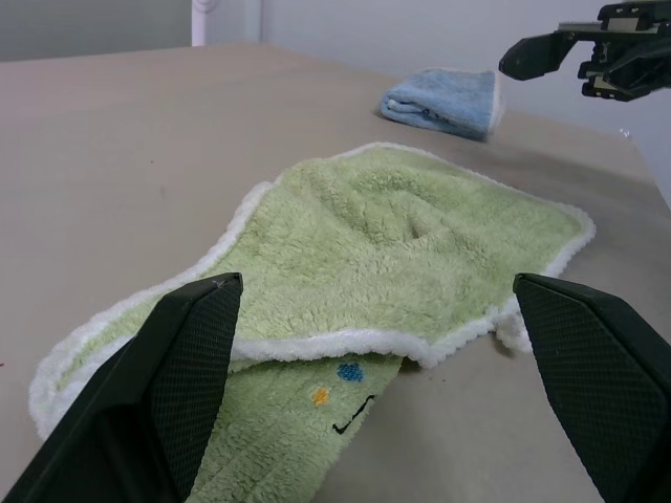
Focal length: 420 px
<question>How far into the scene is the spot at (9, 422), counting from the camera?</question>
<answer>132 millimetres</answer>
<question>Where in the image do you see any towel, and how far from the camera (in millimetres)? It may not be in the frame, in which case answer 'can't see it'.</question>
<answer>(409, 252), 216 millimetres</answer>
